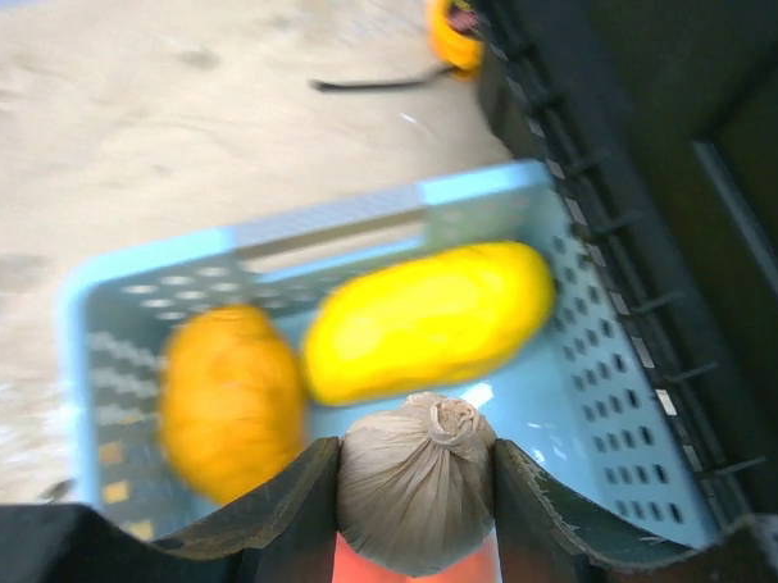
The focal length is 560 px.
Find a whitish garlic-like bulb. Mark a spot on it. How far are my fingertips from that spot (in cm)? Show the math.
Where the fingertips would meet: at (417, 451), depth: about 14.6 cm
Whitish garlic-like bulb: at (414, 474), depth: about 13.3 cm
Ahead = object depth - fingertip depth = 13.3 - 14.6 = -1.3 cm
Right of the fingertips: about -0.1 cm
Down from the fingertips: about 0.2 cm
Total distance = sqrt(ahead^2 + right^2 + down^2) = sqrt((-1.3)^2 + (-0.1)^2 + 0.2^2) = 1.3 cm
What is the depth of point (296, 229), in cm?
21.7
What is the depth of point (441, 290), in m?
0.238
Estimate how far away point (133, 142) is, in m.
0.321
